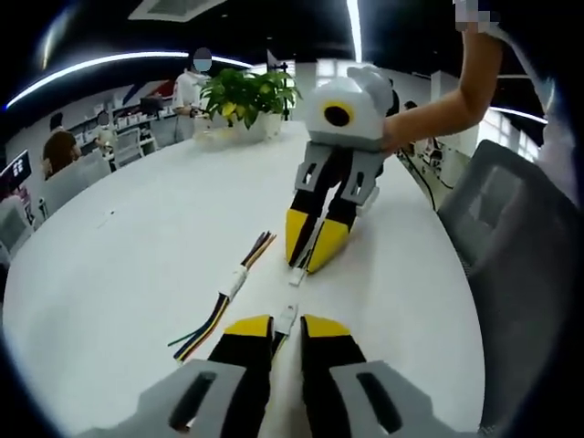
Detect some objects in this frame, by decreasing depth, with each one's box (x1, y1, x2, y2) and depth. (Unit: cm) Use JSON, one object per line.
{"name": "black monitor", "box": [140, 97, 163, 116], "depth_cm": 288.1}
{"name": "gray mesh chair", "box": [150, 117, 182, 149], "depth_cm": 211.7}
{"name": "green potted plant", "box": [201, 68, 301, 141], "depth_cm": 58.0}
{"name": "multicolored wire harness", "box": [168, 231, 276, 363], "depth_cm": 14.0}

